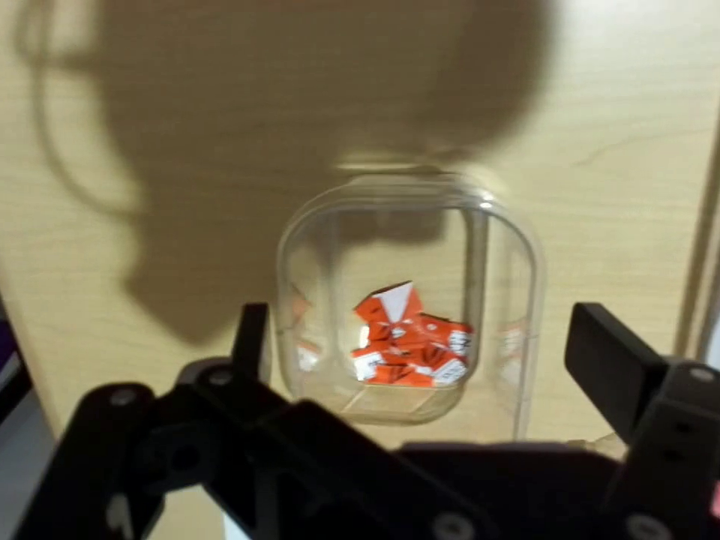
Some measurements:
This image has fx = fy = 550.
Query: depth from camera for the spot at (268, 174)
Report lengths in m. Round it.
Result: 0.34 m.
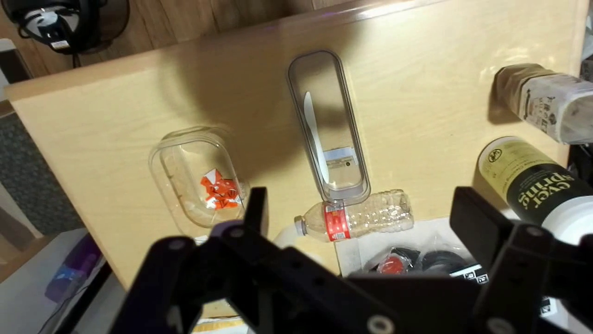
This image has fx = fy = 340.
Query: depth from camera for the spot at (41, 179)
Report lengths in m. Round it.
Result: 0.99 m.
